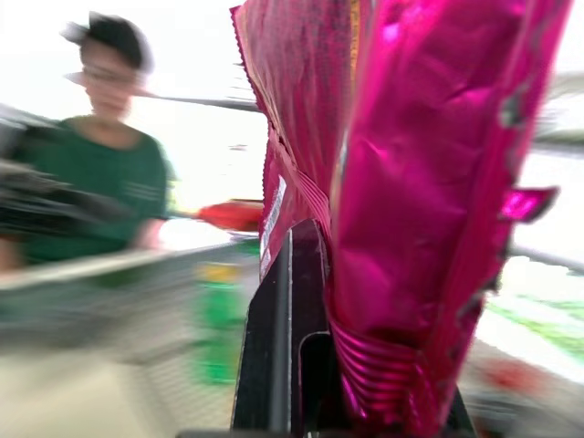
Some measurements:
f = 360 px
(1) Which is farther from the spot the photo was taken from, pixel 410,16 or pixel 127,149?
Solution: pixel 127,149
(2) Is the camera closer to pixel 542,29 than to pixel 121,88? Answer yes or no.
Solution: yes
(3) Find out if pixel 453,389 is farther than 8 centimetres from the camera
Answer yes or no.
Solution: no
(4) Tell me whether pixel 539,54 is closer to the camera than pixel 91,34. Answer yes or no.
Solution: yes
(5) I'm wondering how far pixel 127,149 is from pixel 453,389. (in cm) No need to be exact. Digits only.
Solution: 101
